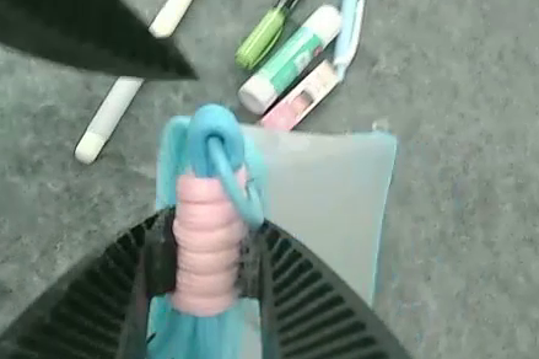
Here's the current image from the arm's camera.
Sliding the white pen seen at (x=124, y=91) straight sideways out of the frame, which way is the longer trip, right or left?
right

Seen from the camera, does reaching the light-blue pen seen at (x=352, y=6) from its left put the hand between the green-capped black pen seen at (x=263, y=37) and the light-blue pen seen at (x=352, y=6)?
yes

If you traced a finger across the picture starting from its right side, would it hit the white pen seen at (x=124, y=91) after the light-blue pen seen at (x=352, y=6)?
yes

